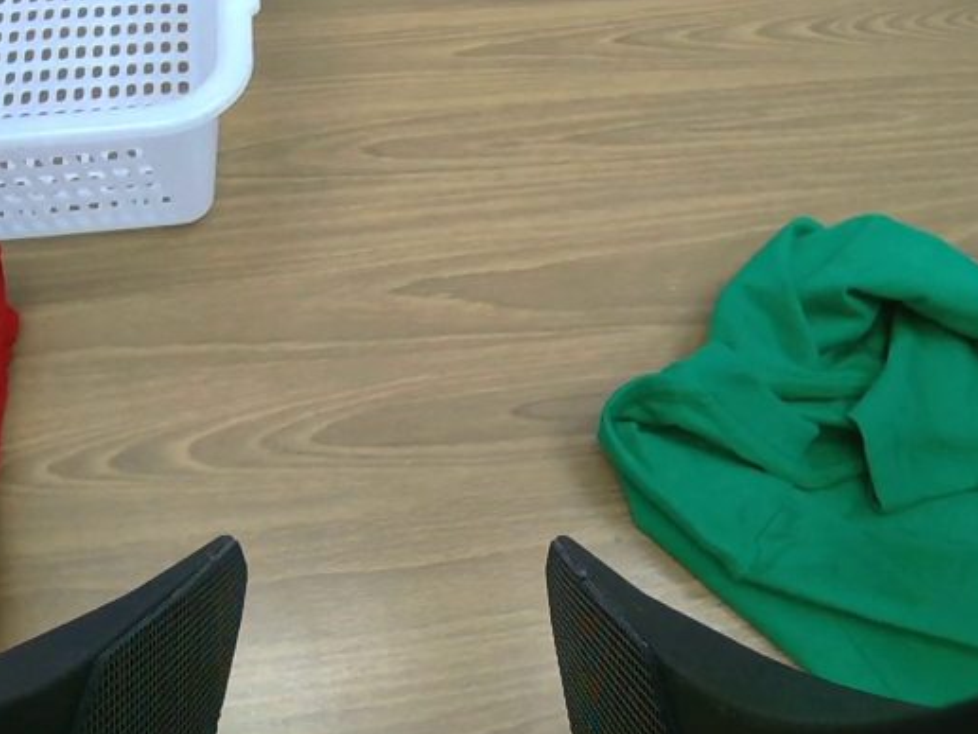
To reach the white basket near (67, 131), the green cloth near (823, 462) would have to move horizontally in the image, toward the left.
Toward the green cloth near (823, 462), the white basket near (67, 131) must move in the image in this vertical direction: down.
